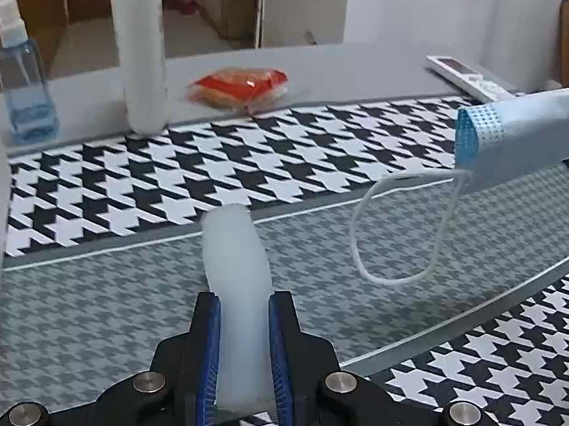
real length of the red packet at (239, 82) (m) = 0.089
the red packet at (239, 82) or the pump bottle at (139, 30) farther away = red packet
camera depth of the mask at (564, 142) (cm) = 12.8
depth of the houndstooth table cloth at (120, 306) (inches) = 7.8
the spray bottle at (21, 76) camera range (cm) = 28.5
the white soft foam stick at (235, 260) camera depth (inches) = 5.6
